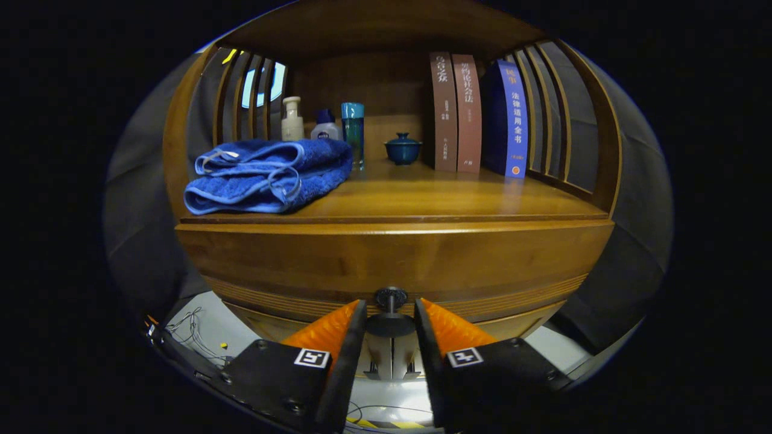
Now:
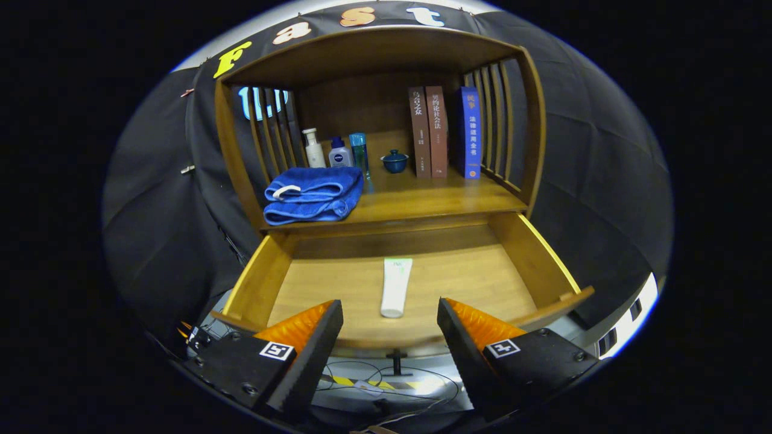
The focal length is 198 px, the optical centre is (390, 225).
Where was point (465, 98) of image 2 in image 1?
[503, 71]
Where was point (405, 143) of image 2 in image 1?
[420, 130]
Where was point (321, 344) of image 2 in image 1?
on the gripper
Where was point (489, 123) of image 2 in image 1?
[531, 109]
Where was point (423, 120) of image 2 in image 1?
[448, 89]
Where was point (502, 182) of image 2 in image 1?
[559, 184]
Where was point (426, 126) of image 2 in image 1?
[452, 97]
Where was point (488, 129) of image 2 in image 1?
[530, 117]
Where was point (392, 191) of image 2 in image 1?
[396, 181]
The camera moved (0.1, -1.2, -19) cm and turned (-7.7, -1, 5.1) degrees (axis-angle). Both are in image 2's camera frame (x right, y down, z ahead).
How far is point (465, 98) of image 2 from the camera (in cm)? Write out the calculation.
In image 1: (503, 71)
Lens distortion: too large to triangulate
Depth by eye ≈ 32.4 cm
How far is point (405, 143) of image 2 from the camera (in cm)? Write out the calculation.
In image 1: (420, 130)
Lens distortion: too large to triangulate
Depth by eye ≈ 55.5 cm
